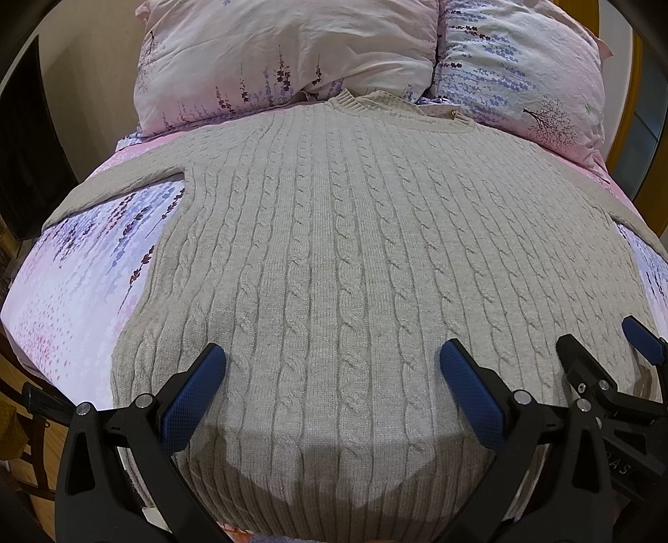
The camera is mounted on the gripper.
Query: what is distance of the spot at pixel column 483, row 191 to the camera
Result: 7.4 in
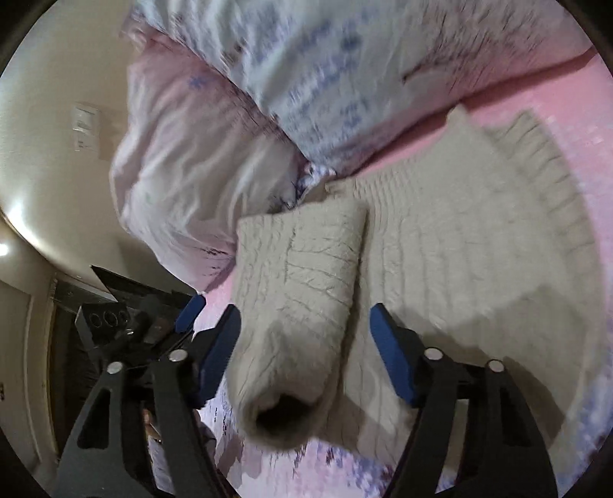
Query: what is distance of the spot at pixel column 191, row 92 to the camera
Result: 8.0 in
